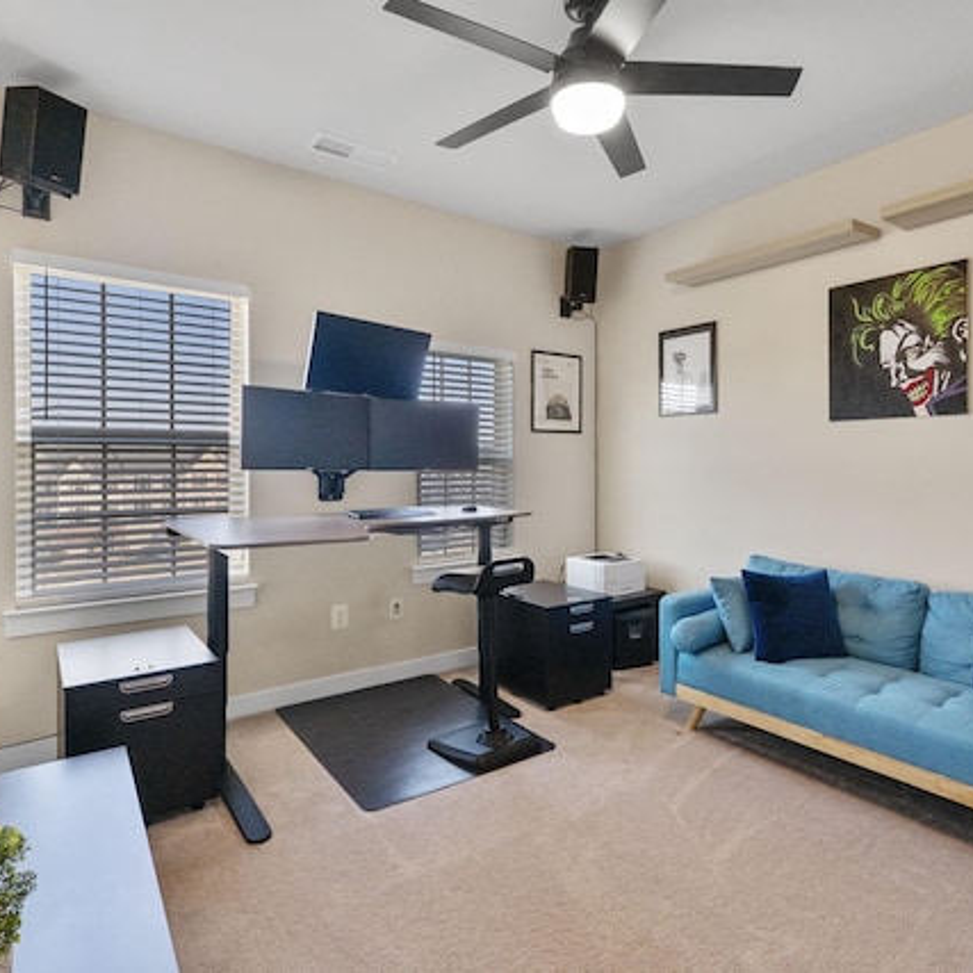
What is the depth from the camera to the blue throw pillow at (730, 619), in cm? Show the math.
Edge pixels: (725, 576), (740, 653)
True span parallel to the image plane ≈ 36.3 cm
Span in the image = sqrt((740 - 725)^2 + (653 - 576)^2) = 78 px
Focal length ≈ 680 px
Depth = focal length * true span / span in the image = 680 * 36.3 / 78 = 316.5 cm
